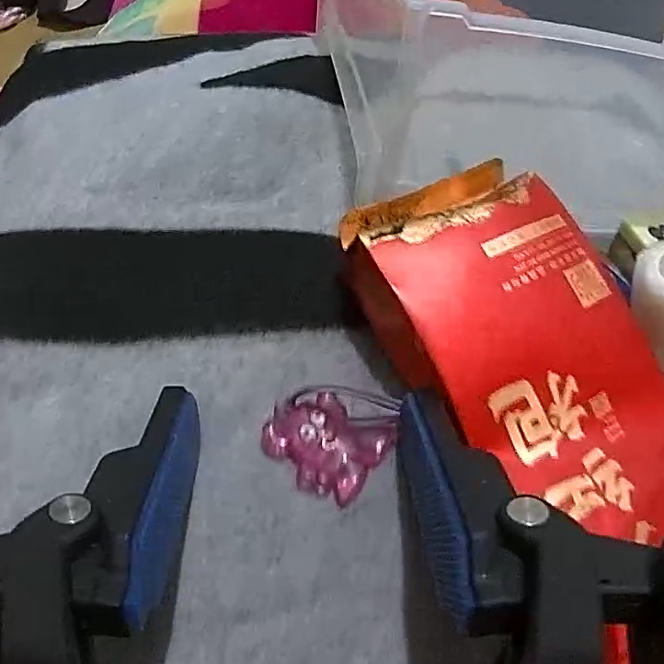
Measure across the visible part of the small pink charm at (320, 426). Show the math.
Real size: about 2.6 cm
Endpoints: (284, 399), (375, 467)
Size in pixels = sqrt((375 - 284)^2 + (467 - 399)^2) = 114 px
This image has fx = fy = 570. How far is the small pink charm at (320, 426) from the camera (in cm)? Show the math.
Depth = focal length * real size / size in pixels = 570 * 2.6 / 114 = 13.0 cm
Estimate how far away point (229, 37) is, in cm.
27.2
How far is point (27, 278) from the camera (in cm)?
14.4
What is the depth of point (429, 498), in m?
0.090
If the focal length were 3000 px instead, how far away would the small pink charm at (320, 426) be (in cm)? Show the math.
Depth = focal length * real size / size in pixels = 3000 * 2.6 / 114 = 68.4 cm
